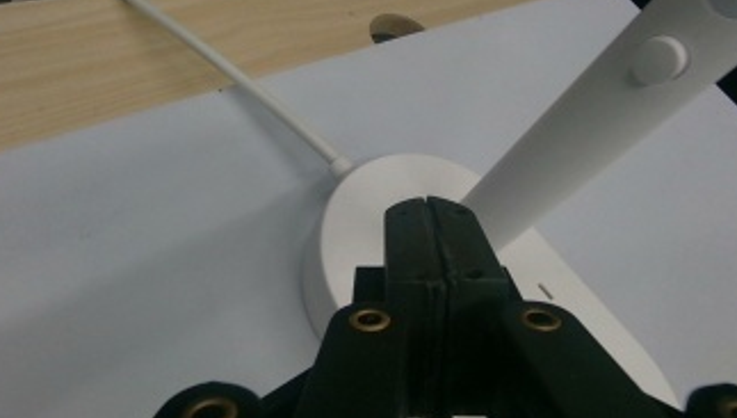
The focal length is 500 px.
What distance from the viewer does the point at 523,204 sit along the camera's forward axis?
0.477 ft

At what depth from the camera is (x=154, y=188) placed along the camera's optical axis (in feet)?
0.659

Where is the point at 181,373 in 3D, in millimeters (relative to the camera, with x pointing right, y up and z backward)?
(-64, -56, -171)

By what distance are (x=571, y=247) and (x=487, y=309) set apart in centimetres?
21.1

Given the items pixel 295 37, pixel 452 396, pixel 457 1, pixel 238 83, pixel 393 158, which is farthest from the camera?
pixel 457 1

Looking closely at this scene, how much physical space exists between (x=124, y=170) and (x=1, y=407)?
0.091 m

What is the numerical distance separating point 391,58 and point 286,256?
0.147 m

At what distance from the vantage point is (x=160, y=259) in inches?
7.38

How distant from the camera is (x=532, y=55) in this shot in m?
0.343

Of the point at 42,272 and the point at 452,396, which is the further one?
the point at 42,272

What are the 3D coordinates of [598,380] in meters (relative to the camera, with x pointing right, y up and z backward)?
(0.028, -0.021, -0.059)

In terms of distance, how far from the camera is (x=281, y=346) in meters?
0.187

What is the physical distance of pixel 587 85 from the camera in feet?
0.384

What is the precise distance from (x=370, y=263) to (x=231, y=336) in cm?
5.8

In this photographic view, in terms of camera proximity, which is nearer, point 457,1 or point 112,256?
point 112,256

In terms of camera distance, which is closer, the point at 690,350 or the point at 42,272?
the point at 42,272

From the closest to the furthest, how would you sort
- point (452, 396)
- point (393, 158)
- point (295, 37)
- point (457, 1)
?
point (452, 396), point (393, 158), point (295, 37), point (457, 1)

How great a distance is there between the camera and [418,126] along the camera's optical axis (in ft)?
0.888

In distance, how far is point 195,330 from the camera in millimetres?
179

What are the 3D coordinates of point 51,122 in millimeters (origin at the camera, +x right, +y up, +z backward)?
(-141, 39, -221)

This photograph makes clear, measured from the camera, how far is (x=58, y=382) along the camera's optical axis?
0.158 m

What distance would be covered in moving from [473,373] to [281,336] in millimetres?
123

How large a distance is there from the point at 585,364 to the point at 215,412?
4.5cm
